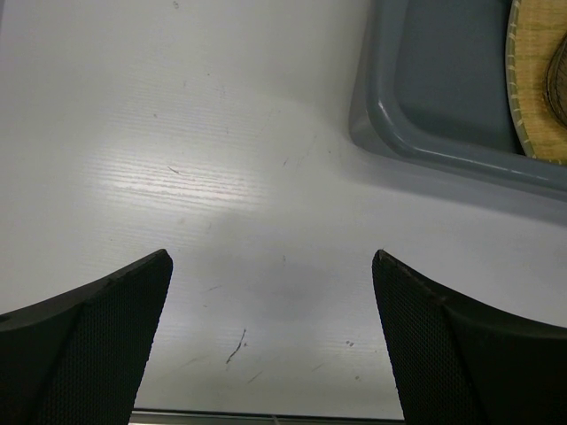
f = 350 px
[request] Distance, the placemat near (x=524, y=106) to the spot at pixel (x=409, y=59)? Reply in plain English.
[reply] Measured in 3D, the distance from the placemat near (x=524, y=106) to the spot at pixel (x=409, y=59) is 14.3 centimeters.
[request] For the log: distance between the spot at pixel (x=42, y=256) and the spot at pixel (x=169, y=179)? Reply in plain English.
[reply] The direct distance between the spot at pixel (x=42, y=256) and the spot at pixel (x=169, y=179) works out to 14.3 centimeters.
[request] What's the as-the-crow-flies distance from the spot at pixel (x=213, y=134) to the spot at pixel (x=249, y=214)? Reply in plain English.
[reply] The Euclidean distance from the spot at pixel (x=213, y=134) to the spot at pixel (x=249, y=214) measures 9.1 centimeters.
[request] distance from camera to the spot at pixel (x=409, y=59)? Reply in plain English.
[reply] From the viewpoint of this photo, the spot at pixel (x=409, y=59) is 38.3 centimeters away.
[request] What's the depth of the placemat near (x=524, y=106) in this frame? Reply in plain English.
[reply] From the viewpoint of this photo, the placemat near (x=524, y=106) is 39.1 centimeters away.
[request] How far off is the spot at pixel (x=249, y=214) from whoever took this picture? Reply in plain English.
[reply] The depth of the spot at pixel (x=249, y=214) is 36.7 centimeters.
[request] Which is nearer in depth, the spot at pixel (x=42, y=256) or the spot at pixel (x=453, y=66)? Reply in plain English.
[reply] In this photo, of the spot at pixel (x=42, y=256) and the spot at pixel (x=453, y=66), the one closer to the camera is the spot at pixel (x=42, y=256).
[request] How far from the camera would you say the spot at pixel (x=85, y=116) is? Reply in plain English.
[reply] From where the picture was taken, the spot at pixel (x=85, y=116) is about 34.1 centimeters away.
